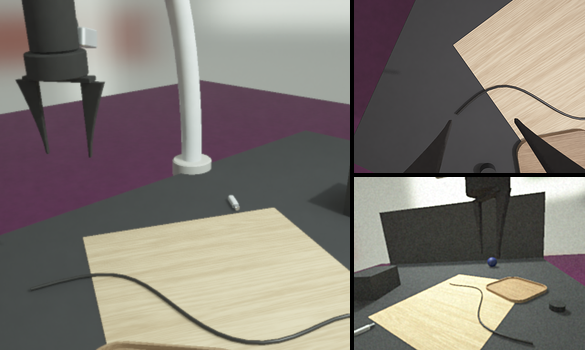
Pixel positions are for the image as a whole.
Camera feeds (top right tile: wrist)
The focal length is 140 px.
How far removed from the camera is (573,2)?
0.918ft

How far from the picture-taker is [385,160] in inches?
13.67

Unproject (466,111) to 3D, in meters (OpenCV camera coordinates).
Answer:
(-0.007, 0.058, 0.324)

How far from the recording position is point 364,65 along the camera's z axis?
1.068 meters

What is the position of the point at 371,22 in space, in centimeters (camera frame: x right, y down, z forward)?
(-69.6, -45.3, 101.3)

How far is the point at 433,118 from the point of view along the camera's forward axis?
32.7 cm

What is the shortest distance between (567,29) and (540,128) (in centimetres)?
22.0

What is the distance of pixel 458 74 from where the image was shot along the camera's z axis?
308mm

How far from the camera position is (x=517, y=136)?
0.334 metres

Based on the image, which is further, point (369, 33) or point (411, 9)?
point (369, 33)

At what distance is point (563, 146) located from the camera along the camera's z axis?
0.334 meters

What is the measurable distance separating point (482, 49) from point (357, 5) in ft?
3.832

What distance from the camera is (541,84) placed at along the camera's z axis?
0.310 m

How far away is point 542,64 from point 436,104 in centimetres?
24.6

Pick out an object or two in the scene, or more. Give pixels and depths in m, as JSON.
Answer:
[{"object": "tray", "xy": [559, 141], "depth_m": 0.332}, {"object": "cap", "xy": [487, 168], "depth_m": 0.331}]

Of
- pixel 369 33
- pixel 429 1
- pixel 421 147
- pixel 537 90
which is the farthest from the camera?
pixel 369 33

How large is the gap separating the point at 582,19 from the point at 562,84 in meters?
0.135

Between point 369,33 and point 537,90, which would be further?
point 369,33
